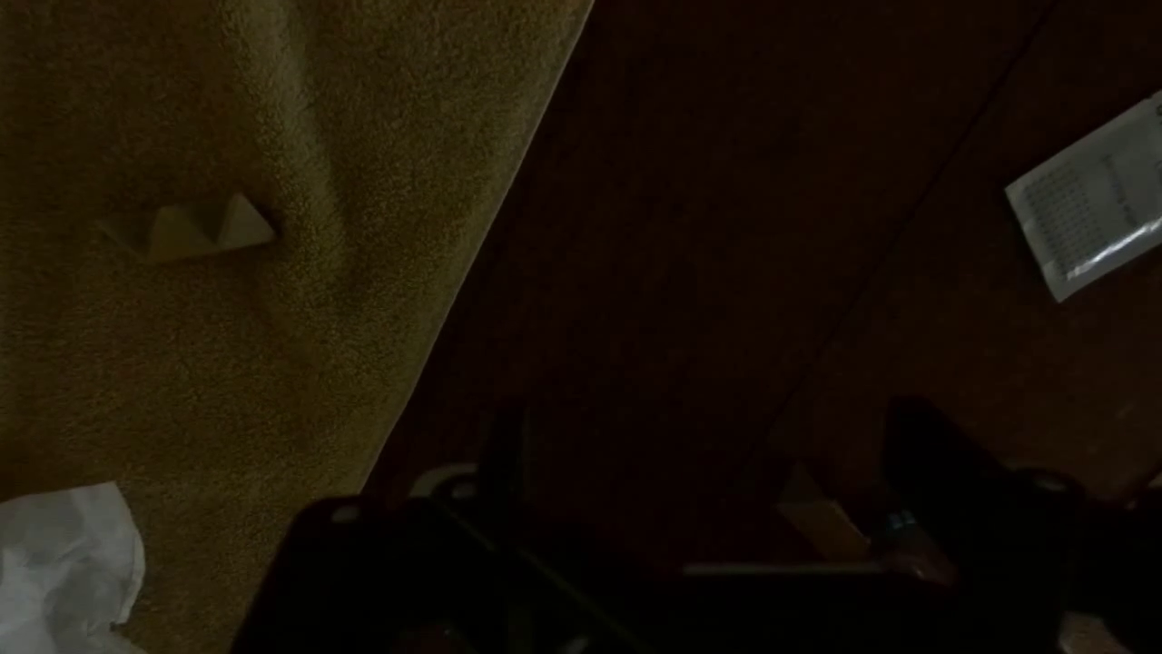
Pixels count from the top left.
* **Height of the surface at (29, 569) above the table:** 4.4 cm
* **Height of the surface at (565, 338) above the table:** 0.0 cm
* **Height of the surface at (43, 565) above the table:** 4.0 cm
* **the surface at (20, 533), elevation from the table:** 4.4 cm
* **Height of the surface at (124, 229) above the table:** 1.6 cm
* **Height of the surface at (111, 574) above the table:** 2.4 cm
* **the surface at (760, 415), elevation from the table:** 0.0 cm
